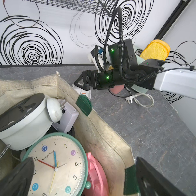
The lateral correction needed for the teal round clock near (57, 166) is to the left.
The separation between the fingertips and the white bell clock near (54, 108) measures 13.5 centimetres.
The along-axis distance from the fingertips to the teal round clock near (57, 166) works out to 7.1 centimetres.
